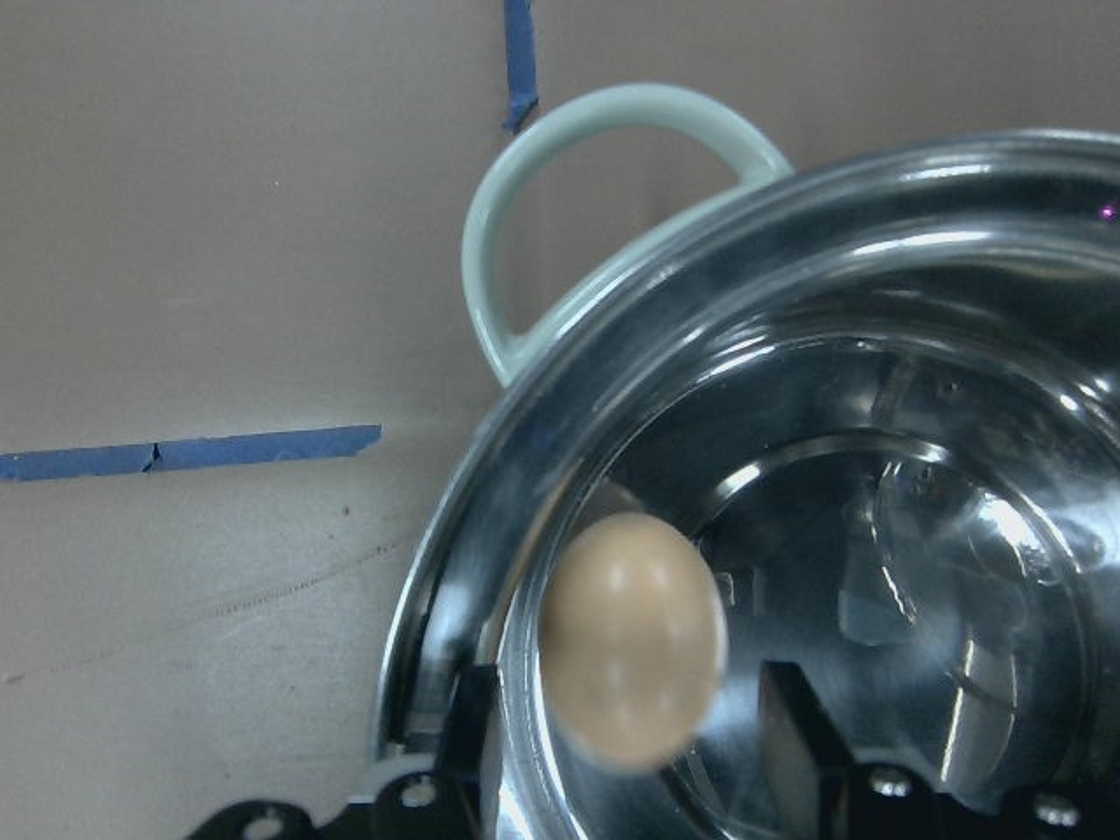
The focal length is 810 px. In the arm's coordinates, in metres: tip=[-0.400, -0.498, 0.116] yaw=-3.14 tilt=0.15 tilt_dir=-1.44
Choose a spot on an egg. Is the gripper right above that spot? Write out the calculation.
Egg: at (632, 629)
Going straight down, the gripper lands at: (619, 667)
Offset right in the image ≈ 0.003 m
Offset up in the image ≈ 0.009 m
Image right, in the arm's axes = (cos(yaw), sin(yaw)) = (cos(-3.14), sin(-3.14)) = (-1.000, -0.002)
Image up, in the arm's axes = (-sin(yaw), cos(yaw)) = (0.002, -1.000)
Move = offset right × image right + offset up × image up = 0.003 × (-1.000, -0.002) + 0.009 × (0.002, -1.000) = (-0.003, -0.009) m
New position = tip + move = (-0.400, -0.498) + (-0.003, -0.009) = (-0.403, -0.507) m
Length of the move = √((-0.003)² + (-0.009)²) = 0.009 m
Lined up (within 0.02 m)? 0.009 < 0.02, so yes
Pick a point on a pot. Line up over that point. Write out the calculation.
Pot: at (846, 371)
Going straight down, the gripper lands at: (619, 667)
Offset right in the image ≈ 0.064 m
Offset up in the image ≈ 0.074 m
Image right, in the arm's axes = (cos(yaw), sin(yaw)) = (cos(-3.14), sin(-3.14)) = (-1.000, -0.002)
Image up, in the arm's axes = (-sin(yaw), cos(yaw)) = (0.002, -1.000)
Move = offset right × image right + offset up × image up = 0.064 × (-1.000, -0.002) + 0.074 × (0.002, -1.000) = (-0.064, -0.074) m
New position = tip + move = (-0.400, -0.498) + (-0.064, -0.074) = (-0.464, -0.572) m
Length of the move = √((-0.064)² + (-0.074)²) = 0.098 m
Lined up before the move (within 0.02 m)? 0.098 ≥ 0.02, so no
